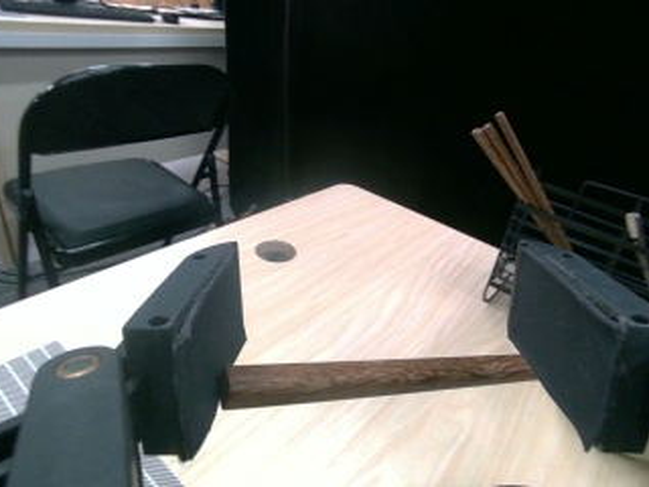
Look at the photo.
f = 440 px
* **depth offset point (455, 193) relative to point (110, 382) (millimetres):** 1214
* **distance from point (568, 65) to point (353, 92) (millimetres):** 642
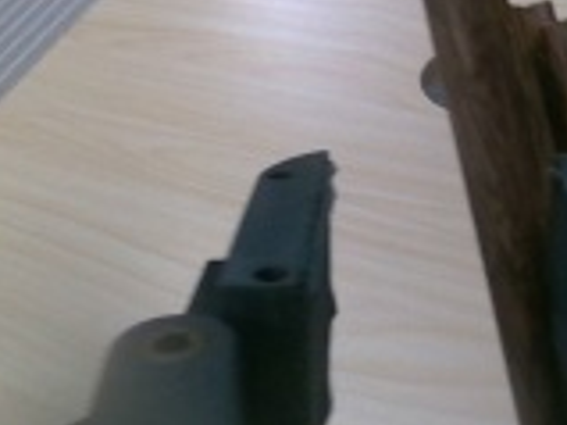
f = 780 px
* **distance from the wooden chopsticks at pixel (511, 101) to point (440, 351) (millimetres):** 230
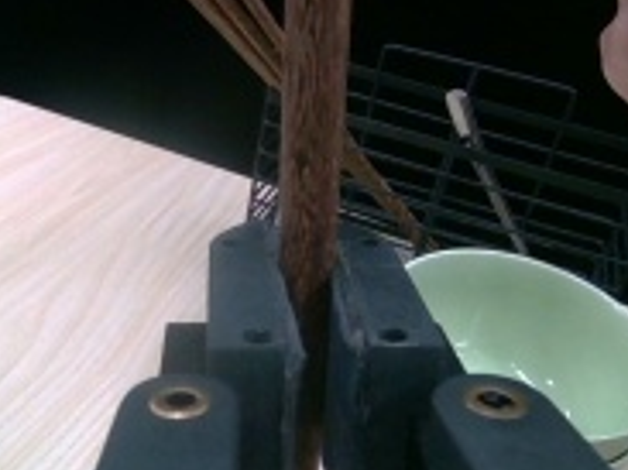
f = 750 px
* **distance from point (461, 25) to point (482, 15) (millimetres):** 31
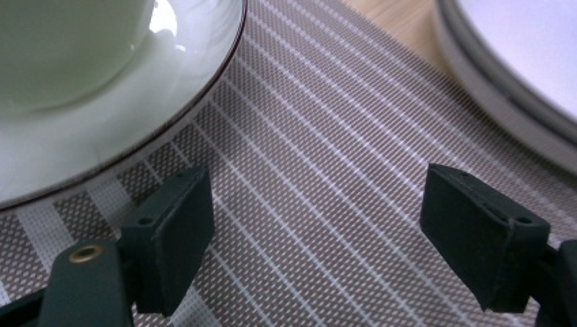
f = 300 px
* **distance from point (519, 61) to the striped mat at pixel (327, 136) (millimetres):** 103
